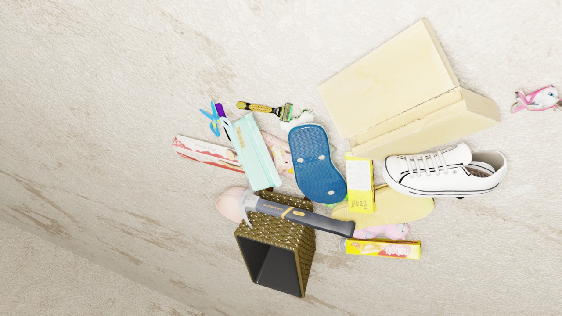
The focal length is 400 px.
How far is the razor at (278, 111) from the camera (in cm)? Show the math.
Edge pixels: (236, 107), (292, 109)
True size parallel to the image plane ≈ 12.9 cm
Apparent size = √((292 − 236)² + (109 − 107)²) = 56 px
Distance = focal length × true size / apparent size = 400 × 12.9 / 56 = 92.1 cm
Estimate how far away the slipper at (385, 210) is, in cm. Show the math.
Edge pixels: (331, 216), (434, 200)
True size parallel to the image plane ≈ 26.0 cm
Apparent size = √((434 − 331)² + (216 − 200)²) = 104 px
Distance = focal length × true size / apparent size = 400 × 26.0 / 104 = 100.0 cm
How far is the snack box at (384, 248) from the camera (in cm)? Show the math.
Edge pixels: (338, 245), (420, 250)
True size parallel to the image plane ≈ 23.2 cm
Apparent size = √((420 − 338)² + (250 − 245)²) = 82 px
Distance = focal length × true size / apparent size = 400 × 23.2 / 82 = 113.2 cm
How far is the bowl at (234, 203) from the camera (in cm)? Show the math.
Edge pixels: (216, 200), (255, 210)
True size parallel to the image plane ≈ 12.7 cm
Apparent size = √((255 − 216)² + (210 − 200)²) = 40 px
Distance = focal length × true size / apparent size = 400 × 12.7 / 40 = 127.0 cm
